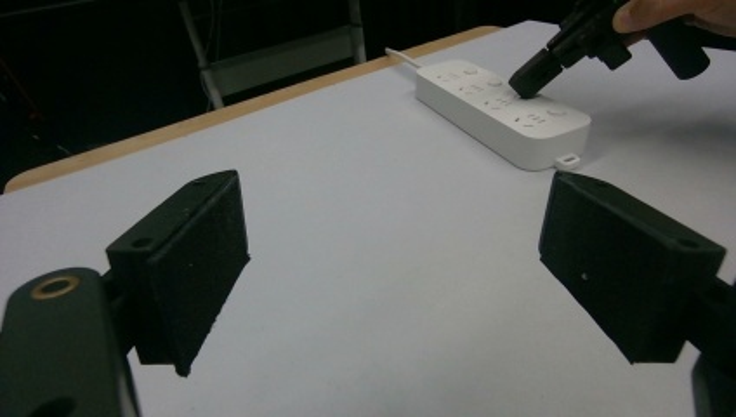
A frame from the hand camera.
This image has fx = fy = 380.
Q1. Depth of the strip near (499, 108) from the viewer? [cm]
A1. The depth is 34.4 cm.

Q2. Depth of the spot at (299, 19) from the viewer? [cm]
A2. The depth is 181.9 cm.

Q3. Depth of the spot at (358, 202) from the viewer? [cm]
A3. The depth is 30.8 cm.

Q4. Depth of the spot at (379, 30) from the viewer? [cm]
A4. The depth is 186.1 cm.

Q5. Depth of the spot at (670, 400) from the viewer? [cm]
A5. The depth is 16.8 cm.

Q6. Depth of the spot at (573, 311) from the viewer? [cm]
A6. The depth is 20.8 cm.

